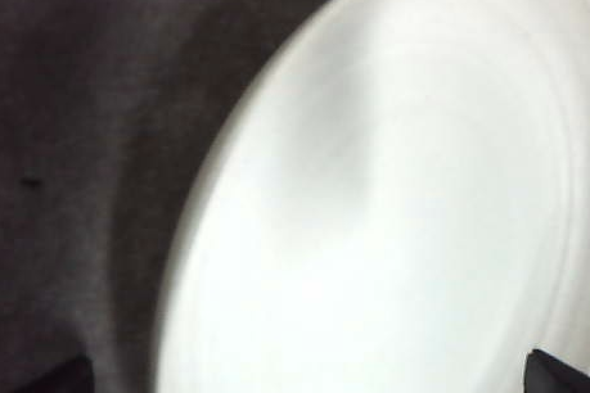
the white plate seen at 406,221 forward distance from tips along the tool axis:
73 mm.
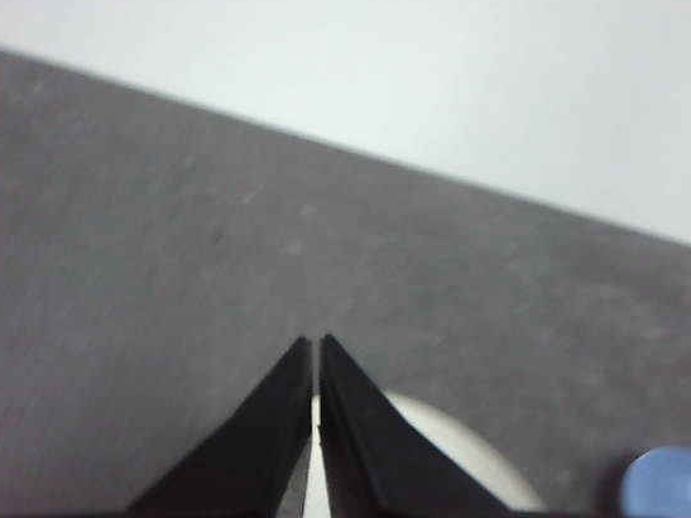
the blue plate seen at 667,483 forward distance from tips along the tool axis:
228 mm.
